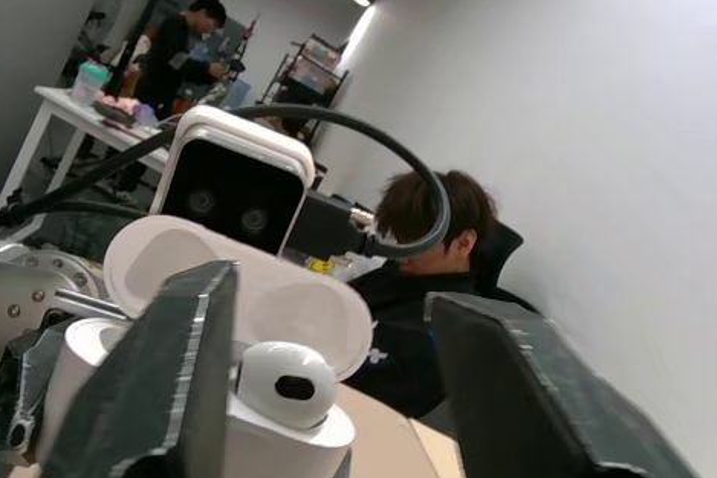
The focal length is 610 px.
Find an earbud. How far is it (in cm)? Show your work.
Pixel: (286, 382)
Edges: (280, 424), (294, 344)
Span in the image = sqrt((294 - 280)^2 + (424 - 344)^2) = 81 px
True span: about 1.6 cm
Depth = focal length * true span / span in the image = 610 * 1.6 / 81 = 12.0 cm
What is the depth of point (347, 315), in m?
0.147
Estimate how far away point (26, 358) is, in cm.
12.4
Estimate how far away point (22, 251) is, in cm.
27.1
